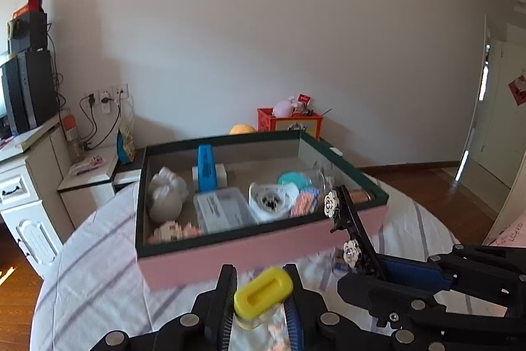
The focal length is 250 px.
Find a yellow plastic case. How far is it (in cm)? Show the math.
Pixel: (263, 292)
Edge pixels: (235, 316), (291, 277)
Span in the image = √((291 - 235)² + (316 - 277)²) = 68 px
Physical span ≈ 2.8 cm
Depth = focal length × physical span / span in the image = 250 × 2.8 / 68 = 10.3 cm
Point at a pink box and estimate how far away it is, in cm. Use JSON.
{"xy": [262, 253], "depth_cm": 24.1}
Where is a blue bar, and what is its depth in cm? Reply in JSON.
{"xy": [206, 166], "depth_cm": 34.2}
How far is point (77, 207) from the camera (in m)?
0.97
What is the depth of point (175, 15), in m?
0.95
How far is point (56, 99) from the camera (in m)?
0.90
